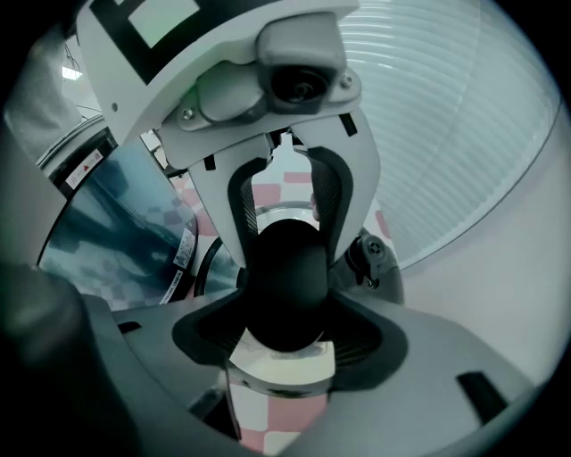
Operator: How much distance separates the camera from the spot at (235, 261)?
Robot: 110 mm.
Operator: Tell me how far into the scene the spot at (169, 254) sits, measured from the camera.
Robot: 127 mm.
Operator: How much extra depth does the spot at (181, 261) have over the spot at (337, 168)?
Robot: 61 mm.
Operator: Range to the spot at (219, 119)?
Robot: 56 mm.
